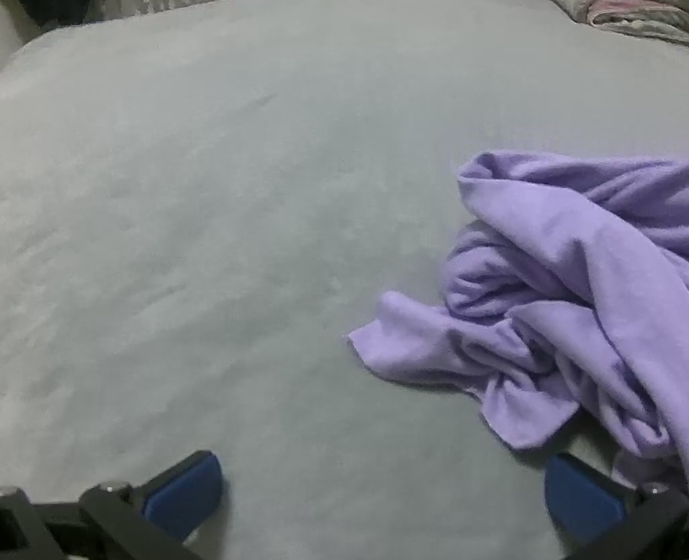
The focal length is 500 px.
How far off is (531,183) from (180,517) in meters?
0.15

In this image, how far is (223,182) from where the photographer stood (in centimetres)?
29.1

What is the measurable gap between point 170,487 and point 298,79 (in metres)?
0.42

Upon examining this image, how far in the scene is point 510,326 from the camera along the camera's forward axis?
0.16 m

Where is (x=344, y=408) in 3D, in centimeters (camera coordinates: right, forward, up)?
(0.0, 15.8, -4.1)

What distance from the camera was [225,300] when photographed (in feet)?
0.68

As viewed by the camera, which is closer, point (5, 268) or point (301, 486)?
point (301, 486)

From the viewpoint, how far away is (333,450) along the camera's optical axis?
5.74 inches

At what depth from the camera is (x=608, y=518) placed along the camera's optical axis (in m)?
0.09

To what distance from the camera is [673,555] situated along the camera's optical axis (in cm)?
7.1

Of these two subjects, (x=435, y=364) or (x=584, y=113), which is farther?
(x=584, y=113)

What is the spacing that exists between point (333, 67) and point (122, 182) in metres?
0.26

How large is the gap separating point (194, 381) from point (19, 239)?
7.71 inches

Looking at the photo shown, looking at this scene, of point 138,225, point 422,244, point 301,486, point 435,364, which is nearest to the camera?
point 301,486

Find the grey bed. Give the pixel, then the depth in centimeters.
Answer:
(151, 233), 25.5 centimeters

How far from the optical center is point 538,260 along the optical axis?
15.0 centimetres

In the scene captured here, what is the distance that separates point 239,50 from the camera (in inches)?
23.40

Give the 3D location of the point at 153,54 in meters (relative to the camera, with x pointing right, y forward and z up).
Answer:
(-0.289, 0.668, 0.344)
